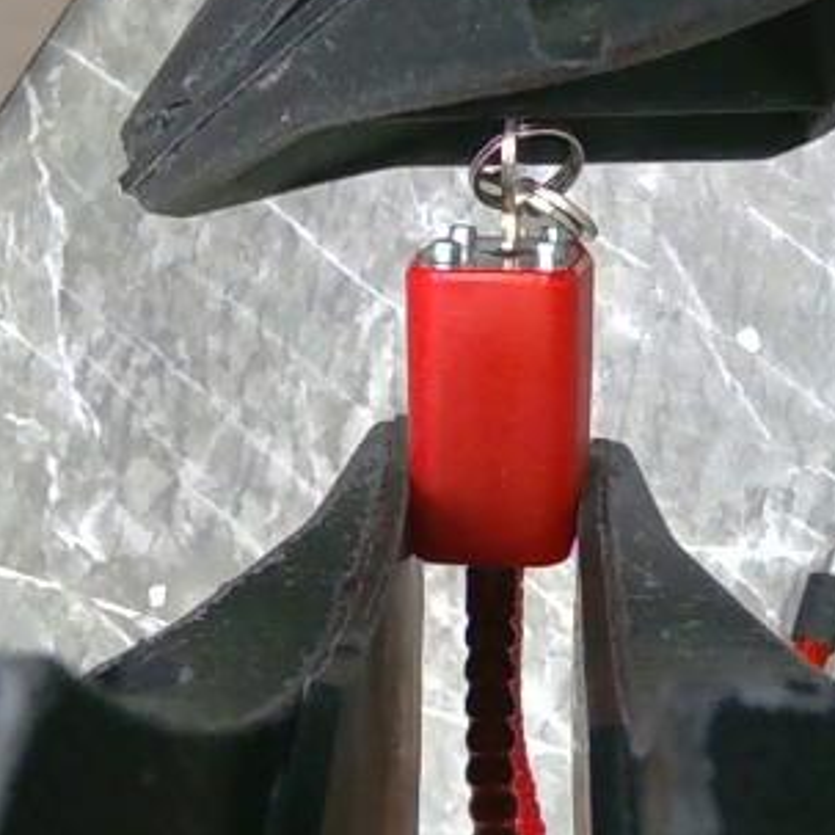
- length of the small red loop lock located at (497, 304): 1.3 inches
